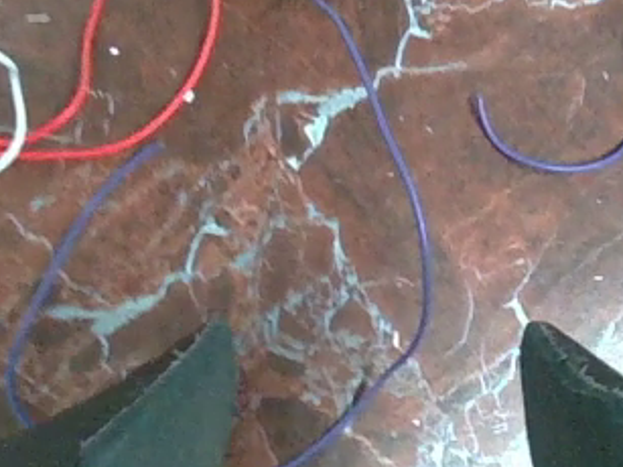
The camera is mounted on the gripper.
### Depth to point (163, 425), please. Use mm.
102 mm

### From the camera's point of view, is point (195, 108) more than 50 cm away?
No

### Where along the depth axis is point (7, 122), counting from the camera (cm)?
22.6 cm

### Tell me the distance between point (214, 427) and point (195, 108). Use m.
0.123 m

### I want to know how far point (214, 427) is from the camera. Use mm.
131 mm

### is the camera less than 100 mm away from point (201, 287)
No

